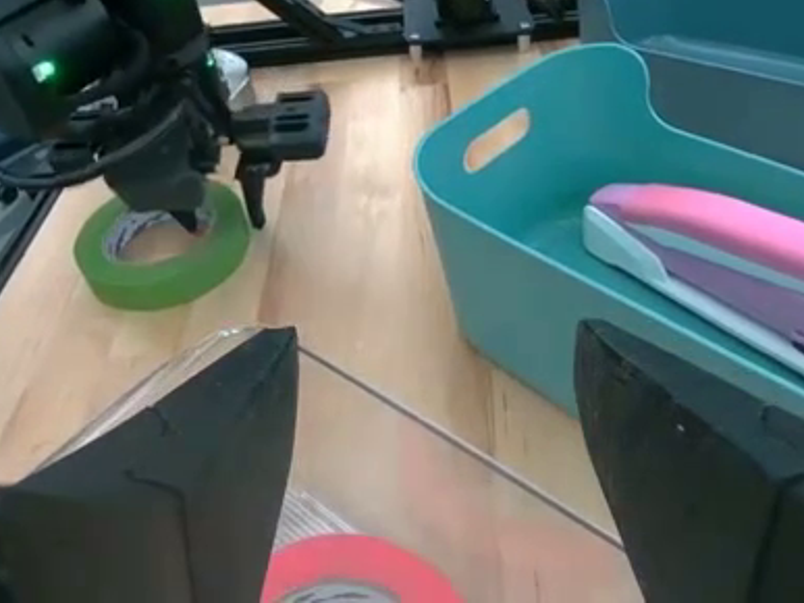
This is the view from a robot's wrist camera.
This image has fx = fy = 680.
Check the distance from my fingertips to the pink stapler at 748,260. Around 0.293 meters to the pink stapler at 748,260.
Left of the end effector or right of it, where's the teal bin at 526,292? From what I can see, right.
how much further forward from the fingertips to the teal bin at 526,292 The teal bin at 526,292: 0.174 meters.
